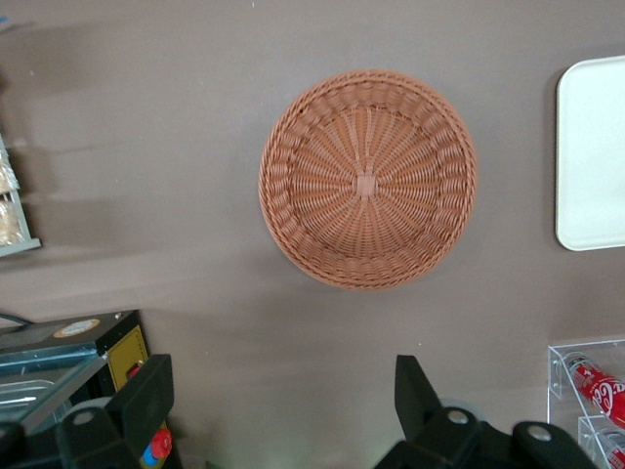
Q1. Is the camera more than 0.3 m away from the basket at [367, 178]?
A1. Yep

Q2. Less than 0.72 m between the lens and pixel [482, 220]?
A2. Yep

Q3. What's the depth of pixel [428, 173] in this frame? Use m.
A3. About 0.54 m

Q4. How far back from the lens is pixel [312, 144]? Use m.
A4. About 0.54 m

